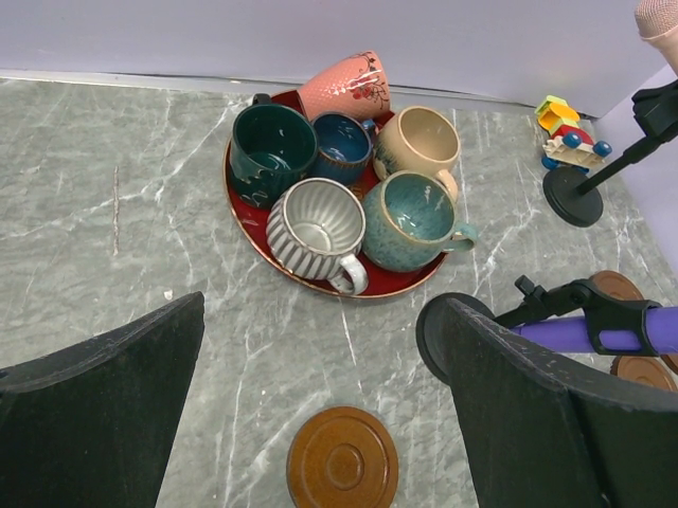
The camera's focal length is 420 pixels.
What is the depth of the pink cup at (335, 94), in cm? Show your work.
True size ≈ 10.6 cm
Opposite edges: (302, 106), (385, 79)
Apparent size = √((385 - 302)² + (106 - 79)²) = 87 px
Depth = focal length · true size / apparent size = 420 · 10.6 / 87 = 51.2 cm
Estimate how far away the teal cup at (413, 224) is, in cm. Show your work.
True size ≈ 10.4 cm
Opposite edges: (395, 173), (427, 262)
Apparent size = √((427 - 395)² + (262 - 173)²) = 95 px
Depth = focal length · true size / apparent size = 420 · 10.4 / 95 = 46.0 cm
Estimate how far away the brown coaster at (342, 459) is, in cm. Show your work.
True size ≈ 10.7 cm
Opposite edges: (288, 457), (396, 457)
Apparent size = 396 - 288 = 108 px
Depth = focal length · true size / apparent size = 420 · 10.7 / 108 = 41.6 cm
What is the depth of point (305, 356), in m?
0.432
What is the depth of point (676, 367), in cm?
59.0
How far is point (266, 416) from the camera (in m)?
0.395
